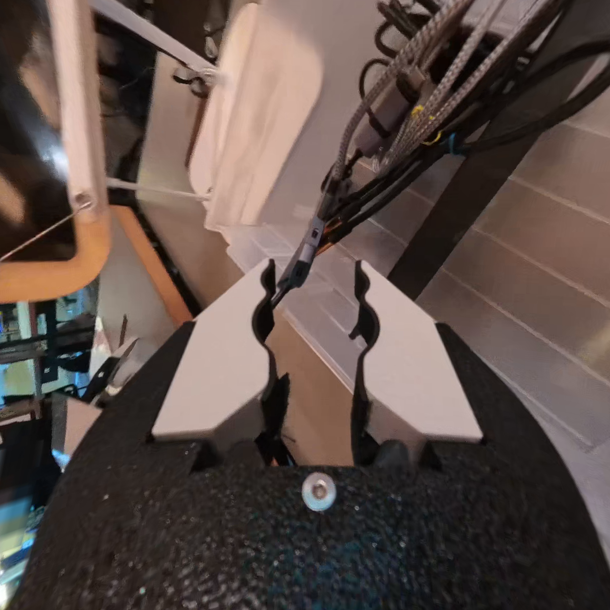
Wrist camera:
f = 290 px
How far away from the viewer does the spot at (282, 193) sit? A rough figure will do.
~31 centimeters

How far away from the viewer does the spot at (579, 383) sit? A rough figure will do.
~16 centimeters

How far away from the viewer does the spot at (80, 186) sit? A rough figure will do.
~21 centimeters

How far away from the viewer does the spot at (486, 286) sit? A rough figure will do.
~19 centimeters

How far away from the viewer does the spot at (109, 333) sit? A rough figure will do.
~68 centimeters

How far away from the viewer does the spot at (156, 13) sit? A rough figure will do.
~37 centimeters

